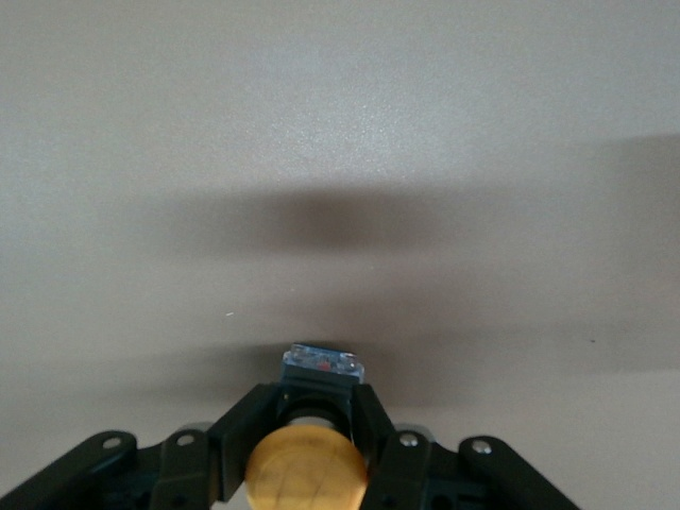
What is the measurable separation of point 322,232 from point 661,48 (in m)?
0.166

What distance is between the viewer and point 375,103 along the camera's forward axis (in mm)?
181

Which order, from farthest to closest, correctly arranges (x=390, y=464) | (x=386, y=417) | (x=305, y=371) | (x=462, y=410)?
1. (x=462, y=410)
2. (x=305, y=371)
3. (x=386, y=417)
4. (x=390, y=464)

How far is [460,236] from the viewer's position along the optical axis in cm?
19.1

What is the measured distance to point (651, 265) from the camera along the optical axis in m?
0.191

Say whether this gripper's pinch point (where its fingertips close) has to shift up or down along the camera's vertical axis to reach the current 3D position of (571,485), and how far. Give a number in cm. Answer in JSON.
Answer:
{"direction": "down", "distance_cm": 6.0}

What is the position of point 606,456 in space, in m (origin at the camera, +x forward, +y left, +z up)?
(0.210, -0.136, -0.103)

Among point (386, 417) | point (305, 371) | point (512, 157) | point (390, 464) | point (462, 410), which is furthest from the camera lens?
point (462, 410)

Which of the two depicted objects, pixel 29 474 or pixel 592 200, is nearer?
pixel 592 200

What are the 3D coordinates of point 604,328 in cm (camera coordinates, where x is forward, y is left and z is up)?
(19.8, -12.7, -3.5)

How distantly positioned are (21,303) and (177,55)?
14.4 cm

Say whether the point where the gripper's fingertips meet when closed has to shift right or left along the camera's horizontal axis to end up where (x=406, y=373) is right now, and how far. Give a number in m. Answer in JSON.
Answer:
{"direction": "right", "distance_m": 0.042}

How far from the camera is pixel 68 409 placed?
0.698 ft

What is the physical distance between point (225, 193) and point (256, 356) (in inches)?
3.18

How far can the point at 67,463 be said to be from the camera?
0.098 meters

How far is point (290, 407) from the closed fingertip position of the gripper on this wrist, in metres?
0.020

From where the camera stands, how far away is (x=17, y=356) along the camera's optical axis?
0.208 metres

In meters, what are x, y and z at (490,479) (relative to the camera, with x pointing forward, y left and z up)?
(0.099, -0.036, -0.054)

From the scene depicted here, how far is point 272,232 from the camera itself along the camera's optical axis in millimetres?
193

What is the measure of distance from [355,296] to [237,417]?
0.281ft

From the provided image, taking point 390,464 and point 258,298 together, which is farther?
point 258,298

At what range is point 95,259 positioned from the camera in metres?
0.198

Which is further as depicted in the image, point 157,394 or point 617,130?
point 157,394

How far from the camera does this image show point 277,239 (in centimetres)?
19.4

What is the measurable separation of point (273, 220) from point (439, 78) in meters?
0.097

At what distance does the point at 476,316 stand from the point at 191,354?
0.465ft

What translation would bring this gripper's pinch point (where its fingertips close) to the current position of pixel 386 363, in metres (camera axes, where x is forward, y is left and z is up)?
(0.040, -0.032, 0.007)
